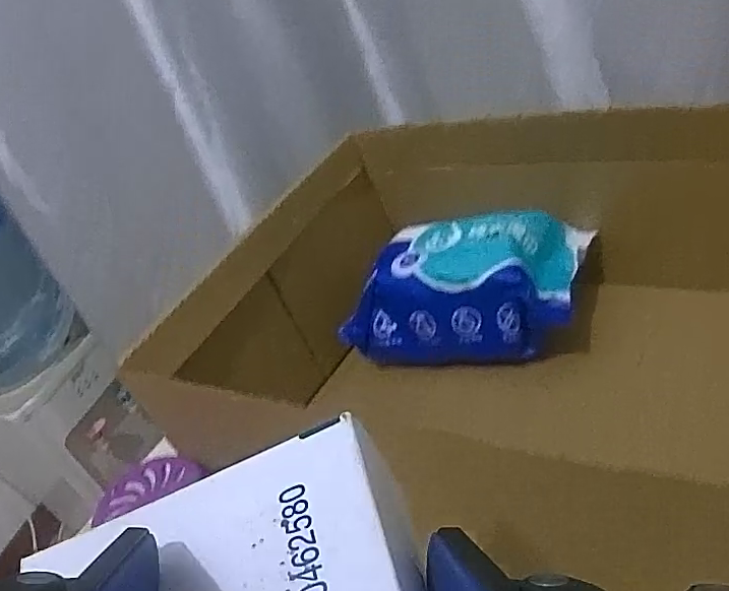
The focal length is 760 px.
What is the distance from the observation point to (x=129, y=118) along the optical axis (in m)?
0.689

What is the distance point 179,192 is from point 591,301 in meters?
0.444

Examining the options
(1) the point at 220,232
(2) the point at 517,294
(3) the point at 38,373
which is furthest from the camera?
(3) the point at 38,373

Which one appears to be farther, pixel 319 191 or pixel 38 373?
pixel 38 373

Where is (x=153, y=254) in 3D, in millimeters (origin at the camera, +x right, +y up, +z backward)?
(-236, 48, -826)

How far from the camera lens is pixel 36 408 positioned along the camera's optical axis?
3.649 ft

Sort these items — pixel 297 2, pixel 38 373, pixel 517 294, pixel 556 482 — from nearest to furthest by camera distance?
1. pixel 556 482
2. pixel 517 294
3. pixel 297 2
4. pixel 38 373

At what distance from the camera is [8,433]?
113.6 cm

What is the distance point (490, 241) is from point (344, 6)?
12.35 inches

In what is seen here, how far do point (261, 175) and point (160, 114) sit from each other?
0.361 ft

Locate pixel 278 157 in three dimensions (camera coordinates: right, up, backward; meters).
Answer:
(-0.076, 0.125, -0.673)

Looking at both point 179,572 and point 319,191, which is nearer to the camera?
point 179,572

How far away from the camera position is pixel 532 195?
42.1 centimetres

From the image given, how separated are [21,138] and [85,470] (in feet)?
2.014

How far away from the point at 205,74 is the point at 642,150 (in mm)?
397

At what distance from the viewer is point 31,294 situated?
108.8 cm

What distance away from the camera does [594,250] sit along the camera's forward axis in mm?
418

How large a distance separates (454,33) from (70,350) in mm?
886

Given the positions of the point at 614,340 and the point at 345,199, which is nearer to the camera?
the point at 614,340

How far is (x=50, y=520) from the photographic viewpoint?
4.256ft

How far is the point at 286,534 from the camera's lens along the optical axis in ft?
0.428

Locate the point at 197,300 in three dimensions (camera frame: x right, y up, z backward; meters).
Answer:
(-0.085, -0.002, -0.383)

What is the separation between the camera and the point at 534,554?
24.2 cm
